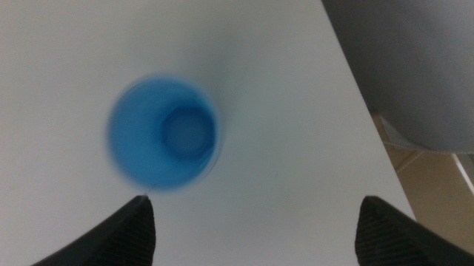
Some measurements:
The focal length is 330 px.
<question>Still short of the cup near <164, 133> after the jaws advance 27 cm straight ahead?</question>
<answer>No</answer>
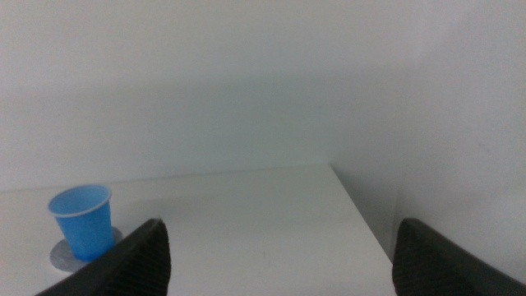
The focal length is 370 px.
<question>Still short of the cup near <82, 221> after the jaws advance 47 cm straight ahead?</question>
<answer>No</answer>
